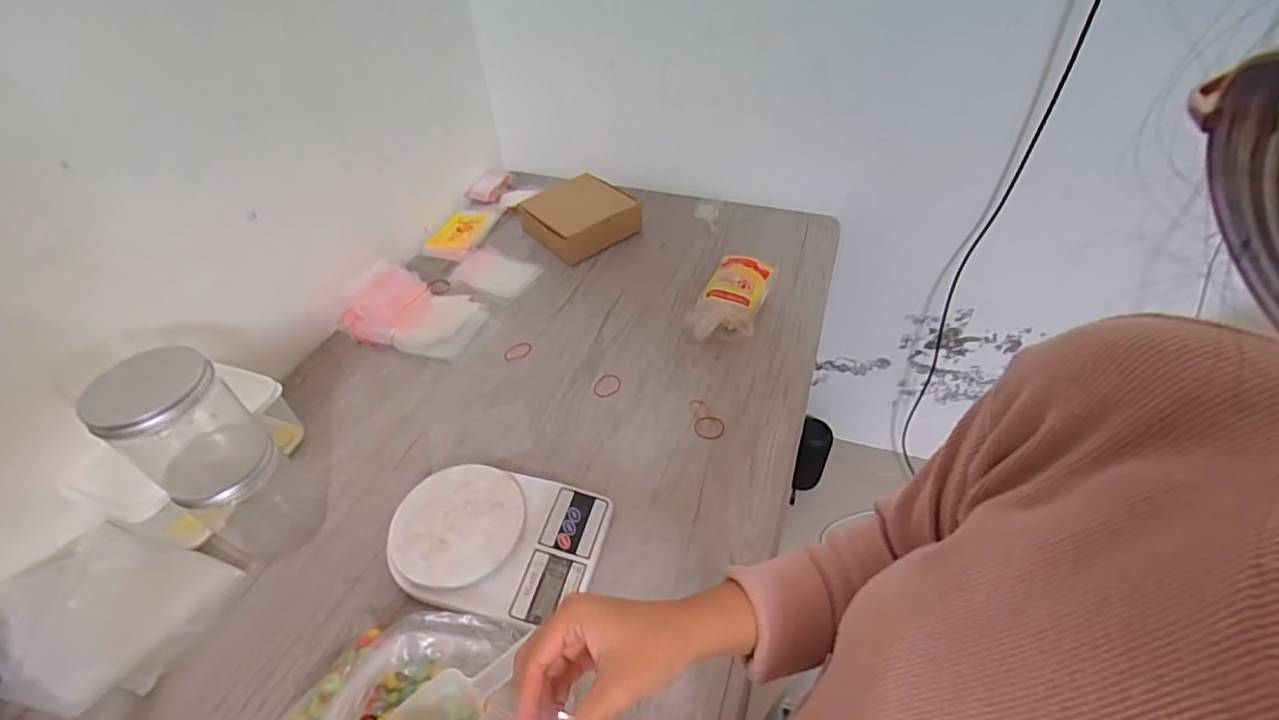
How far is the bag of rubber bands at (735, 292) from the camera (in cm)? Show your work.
Edges: (737, 254), (701, 340)
Real size ≈ 13.4 cm
Size in the image = √((737 − 701)² + (340 − 254)²) = 93 px
Focal length ≈ 560 px
Depth = focal length × real size ÷ size in the image = 560 × 13.4 ÷ 93 = 80.7 cm
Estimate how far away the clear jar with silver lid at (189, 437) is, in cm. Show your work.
Edges: (113, 365), (244, 497)
Real size ≈ 15.8 cm
Size in the image = √((244 − 113)² + (497 − 365)²) = 186 px
Depth = focal length × real size ÷ size in the image = 560 × 15.8 ÷ 186 = 47.6 cm
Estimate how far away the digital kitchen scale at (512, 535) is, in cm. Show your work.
Edges: (391, 518), (594, 568)
Real size ≈ 21.5 cm
Size in the image = √((594 − 391)² + (568 − 518)²) = 209 px
Depth = focal length × real size ÷ size in the image = 560 × 21.5 ÷ 209 = 57.6 cm
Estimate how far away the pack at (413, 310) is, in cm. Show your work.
Edges: (346, 287), (468, 343)
Real size ≈ 19.3 cm
Size in the image = √((468 − 346)² + (343 − 287)²) = 134 px
Depth = focal length × real size ÷ size in the image = 560 × 19.3 ÷ 134 = 80.7 cm
